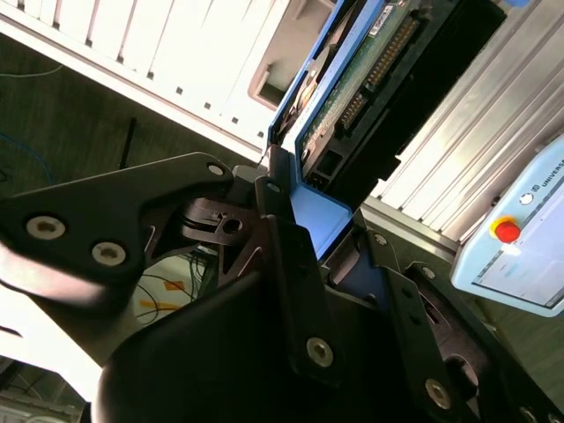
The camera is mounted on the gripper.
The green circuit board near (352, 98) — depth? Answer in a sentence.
The depth at the green circuit board near (352, 98) is 12cm.

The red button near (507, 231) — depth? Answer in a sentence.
The depth at the red button near (507, 231) is 47cm.

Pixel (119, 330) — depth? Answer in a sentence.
The depth at pixel (119, 330) is 7cm.

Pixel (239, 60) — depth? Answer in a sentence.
The depth at pixel (239, 60) is 43cm.

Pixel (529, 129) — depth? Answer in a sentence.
The depth at pixel (529, 129) is 46cm.

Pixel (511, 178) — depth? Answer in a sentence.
The depth at pixel (511, 178) is 50cm.

